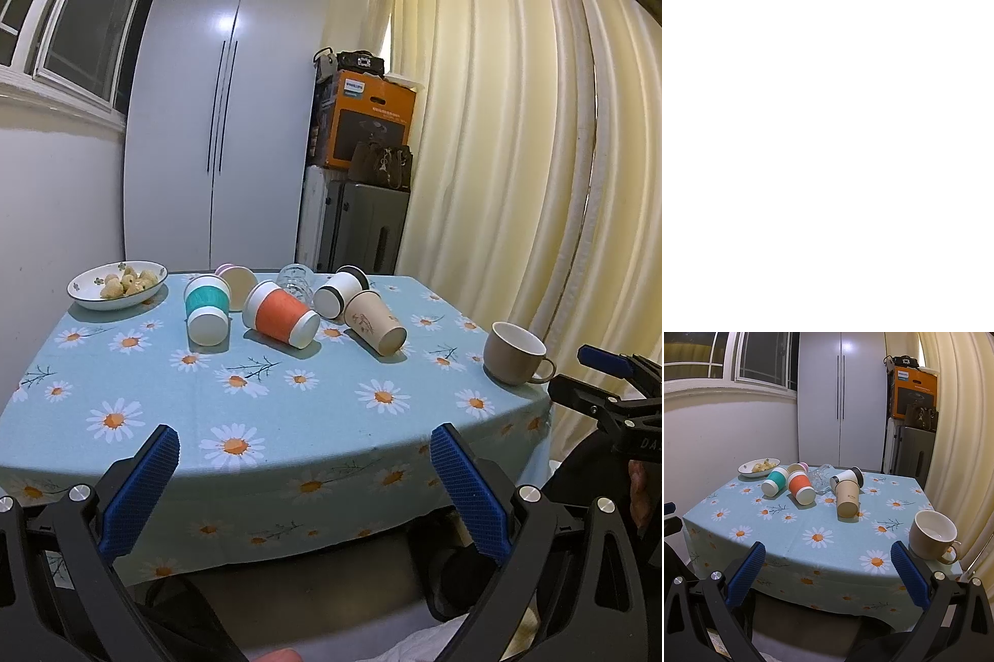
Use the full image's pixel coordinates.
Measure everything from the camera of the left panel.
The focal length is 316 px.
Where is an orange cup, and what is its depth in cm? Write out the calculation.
Location: (283, 321)
Endpoints: (247, 296), (311, 338)
Size in the image = √((311 - 247)² + (338 - 296)²) = 77 px
Actual size ≈ 10.8 cm
Depth = focal length · actual size / size in the image = 316 · 10.8 / 77 = 44.3 cm
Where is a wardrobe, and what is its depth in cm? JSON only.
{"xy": [213, 142], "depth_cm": 137.8}
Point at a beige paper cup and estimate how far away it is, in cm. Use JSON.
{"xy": [375, 323], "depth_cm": 43.9}
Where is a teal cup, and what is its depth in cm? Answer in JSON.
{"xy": [205, 311], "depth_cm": 39.2}
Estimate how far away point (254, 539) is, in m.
0.331
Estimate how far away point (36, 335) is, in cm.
67.1
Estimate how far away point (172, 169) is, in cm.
138.7
